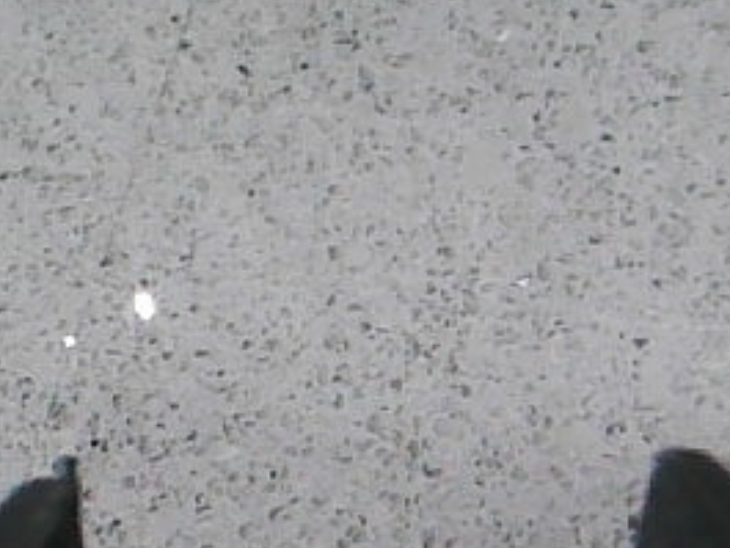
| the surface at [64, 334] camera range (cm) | 29 |
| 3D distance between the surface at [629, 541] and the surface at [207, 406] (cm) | 9 |
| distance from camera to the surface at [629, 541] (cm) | 26 |
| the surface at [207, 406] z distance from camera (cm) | 28 |
